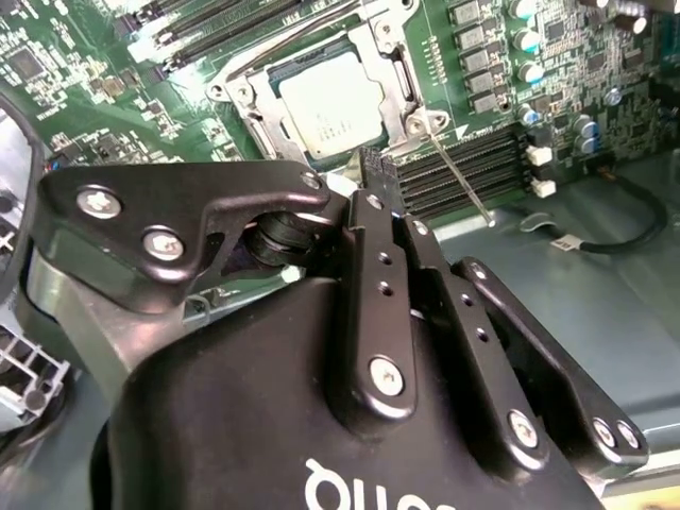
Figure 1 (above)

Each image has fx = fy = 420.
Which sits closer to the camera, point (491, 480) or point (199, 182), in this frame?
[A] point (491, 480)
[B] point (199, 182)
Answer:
[A] point (491, 480)
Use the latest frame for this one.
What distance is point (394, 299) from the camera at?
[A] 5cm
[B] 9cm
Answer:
[B] 9cm
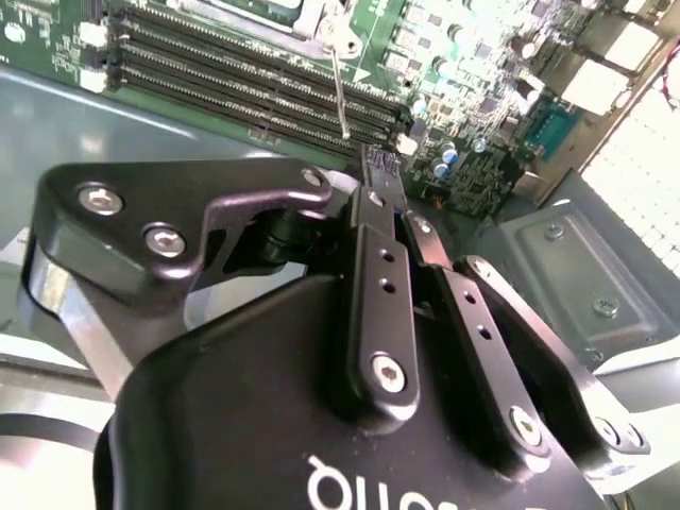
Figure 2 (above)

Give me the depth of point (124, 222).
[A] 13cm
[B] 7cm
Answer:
[B] 7cm
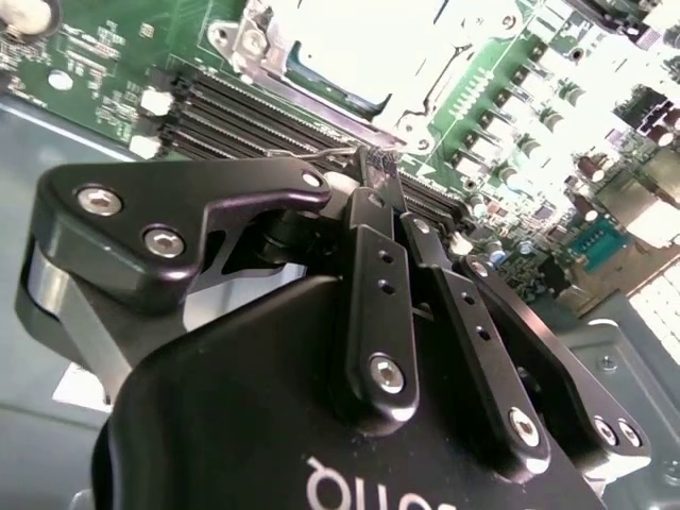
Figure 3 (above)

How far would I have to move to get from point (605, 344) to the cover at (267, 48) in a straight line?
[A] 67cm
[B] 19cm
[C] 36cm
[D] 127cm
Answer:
[B] 19cm
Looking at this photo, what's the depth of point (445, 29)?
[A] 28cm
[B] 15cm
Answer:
[B] 15cm
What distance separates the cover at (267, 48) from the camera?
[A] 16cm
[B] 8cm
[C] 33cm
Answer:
[A] 16cm
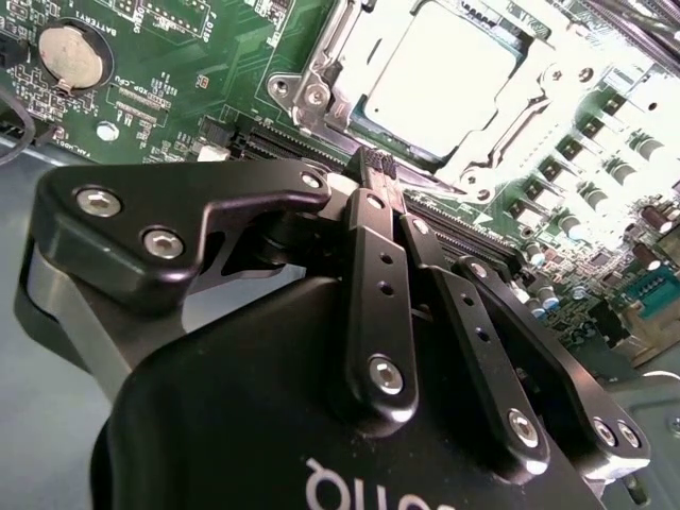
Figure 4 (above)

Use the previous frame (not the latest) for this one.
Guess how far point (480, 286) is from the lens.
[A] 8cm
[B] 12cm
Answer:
[B] 12cm
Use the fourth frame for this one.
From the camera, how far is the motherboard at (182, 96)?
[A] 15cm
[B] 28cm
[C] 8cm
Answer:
[A] 15cm
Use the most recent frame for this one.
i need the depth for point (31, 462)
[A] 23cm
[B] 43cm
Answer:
[A] 23cm
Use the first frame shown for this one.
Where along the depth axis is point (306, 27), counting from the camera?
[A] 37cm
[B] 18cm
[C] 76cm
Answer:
[B] 18cm
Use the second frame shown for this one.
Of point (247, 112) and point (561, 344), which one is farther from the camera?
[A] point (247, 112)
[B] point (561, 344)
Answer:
[A] point (247, 112)
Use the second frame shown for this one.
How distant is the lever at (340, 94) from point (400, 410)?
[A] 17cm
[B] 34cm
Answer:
[A] 17cm
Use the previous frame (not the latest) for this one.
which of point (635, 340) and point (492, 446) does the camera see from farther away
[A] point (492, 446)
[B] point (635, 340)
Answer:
[B] point (635, 340)
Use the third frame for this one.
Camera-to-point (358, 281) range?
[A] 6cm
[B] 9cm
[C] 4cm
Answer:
[B] 9cm
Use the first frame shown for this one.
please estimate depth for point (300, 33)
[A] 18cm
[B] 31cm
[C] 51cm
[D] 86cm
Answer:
[A] 18cm
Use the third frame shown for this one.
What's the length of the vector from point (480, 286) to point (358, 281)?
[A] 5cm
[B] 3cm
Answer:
[A] 5cm
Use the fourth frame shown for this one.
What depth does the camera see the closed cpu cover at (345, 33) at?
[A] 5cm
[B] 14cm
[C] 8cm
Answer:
[B] 14cm
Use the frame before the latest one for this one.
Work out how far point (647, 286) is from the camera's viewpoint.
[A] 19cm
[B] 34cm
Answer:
[A] 19cm
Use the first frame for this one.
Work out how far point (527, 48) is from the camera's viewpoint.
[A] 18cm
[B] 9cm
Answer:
[A] 18cm
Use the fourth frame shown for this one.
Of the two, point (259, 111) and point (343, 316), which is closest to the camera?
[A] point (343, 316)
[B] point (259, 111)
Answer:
[A] point (343, 316)
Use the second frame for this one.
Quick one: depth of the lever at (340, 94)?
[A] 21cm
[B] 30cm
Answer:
[A] 21cm
